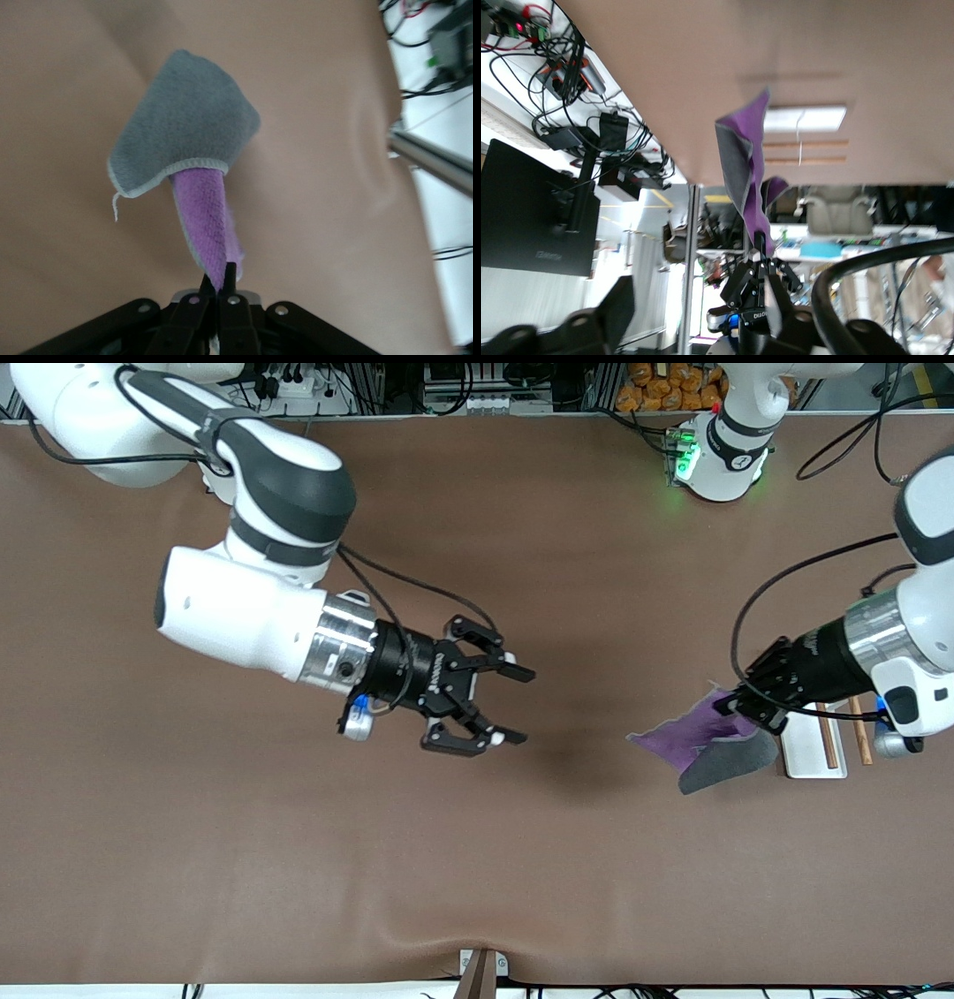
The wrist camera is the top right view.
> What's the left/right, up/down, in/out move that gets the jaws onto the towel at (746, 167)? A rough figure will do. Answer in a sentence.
Along the gripper's own axes, the towel at (746, 167) is offset from the fingertips by 5 cm right, 4 cm up and 28 cm forward.
